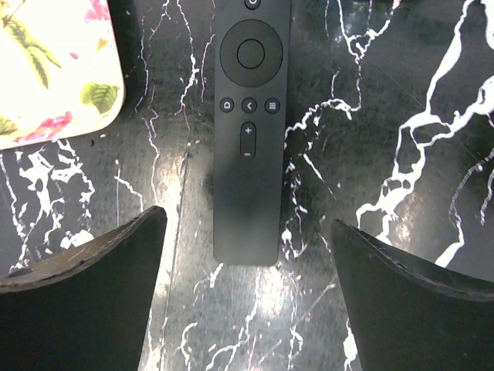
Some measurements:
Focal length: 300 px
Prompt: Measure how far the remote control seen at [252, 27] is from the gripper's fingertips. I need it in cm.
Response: The remote control is 10.1 cm away.

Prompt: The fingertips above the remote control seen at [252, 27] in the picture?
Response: No.

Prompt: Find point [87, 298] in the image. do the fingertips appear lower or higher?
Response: The fingertips are higher in the image.

